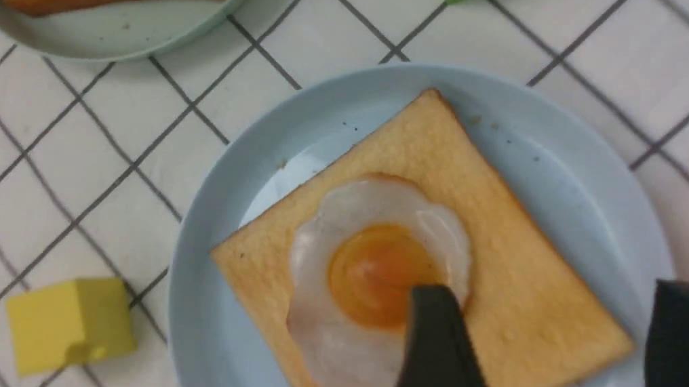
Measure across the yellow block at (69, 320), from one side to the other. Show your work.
Real size ≈ 3.4 cm
Edges: (61, 283), (78, 363)
Apparent size = √((78 - 61)² + (363 - 283)²) = 82 px
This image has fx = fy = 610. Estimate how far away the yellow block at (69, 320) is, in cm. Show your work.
Distance = focal length × real size / apparent size = 610 × 3.4 / 82 = 25.3 cm
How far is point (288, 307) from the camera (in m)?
0.242
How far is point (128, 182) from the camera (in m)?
0.286
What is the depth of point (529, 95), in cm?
22.3
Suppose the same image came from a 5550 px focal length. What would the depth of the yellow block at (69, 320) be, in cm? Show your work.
Distance = focal length × real size / apparent size = 5550 × 3.4 / 82 = 230.1 cm
